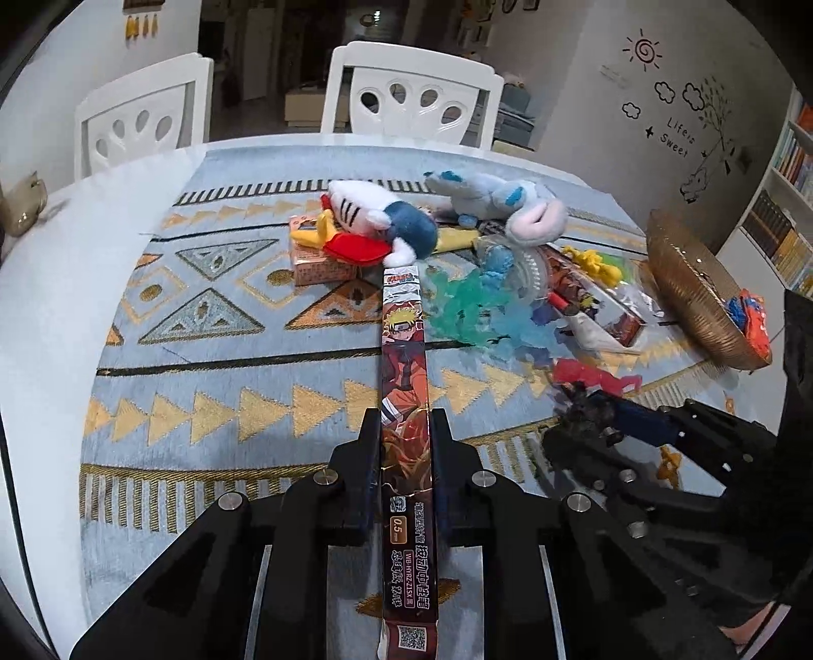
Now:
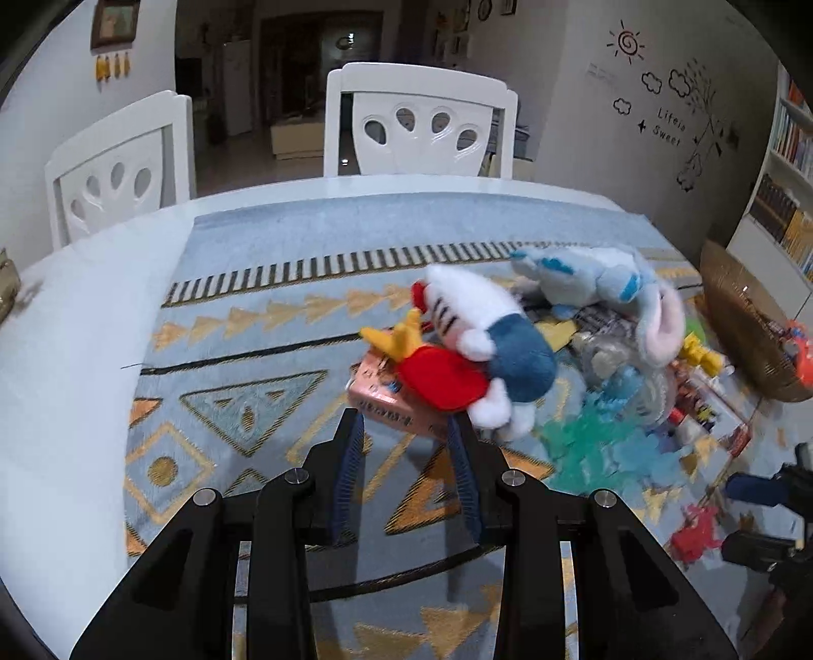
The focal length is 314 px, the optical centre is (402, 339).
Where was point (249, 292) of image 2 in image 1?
[238, 198]
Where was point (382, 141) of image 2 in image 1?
[375, 110]
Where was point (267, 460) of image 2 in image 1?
[224, 283]
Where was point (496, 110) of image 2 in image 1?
[481, 92]
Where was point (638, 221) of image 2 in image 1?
[603, 198]
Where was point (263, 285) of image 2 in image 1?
[249, 194]
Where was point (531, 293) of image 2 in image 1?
[448, 212]
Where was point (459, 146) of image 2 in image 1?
[443, 119]
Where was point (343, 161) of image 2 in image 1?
[341, 124]
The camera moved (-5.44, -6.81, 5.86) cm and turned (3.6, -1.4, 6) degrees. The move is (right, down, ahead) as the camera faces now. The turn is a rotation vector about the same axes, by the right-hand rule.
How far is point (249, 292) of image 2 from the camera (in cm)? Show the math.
In image 1: (238, 198)
Lens distortion: too large to triangulate
Depth by eye ~ 19.6 cm
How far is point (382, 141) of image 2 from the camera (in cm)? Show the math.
In image 1: (375, 110)
Lens distortion: too large to triangulate
Depth by eye ~ 49.7 cm
